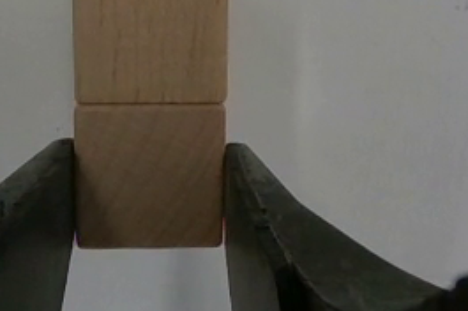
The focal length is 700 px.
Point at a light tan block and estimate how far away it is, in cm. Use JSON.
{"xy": [149, 159], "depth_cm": 13.7}
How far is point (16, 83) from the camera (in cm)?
23.8
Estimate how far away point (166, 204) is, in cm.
13.9
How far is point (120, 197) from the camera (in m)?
0.139
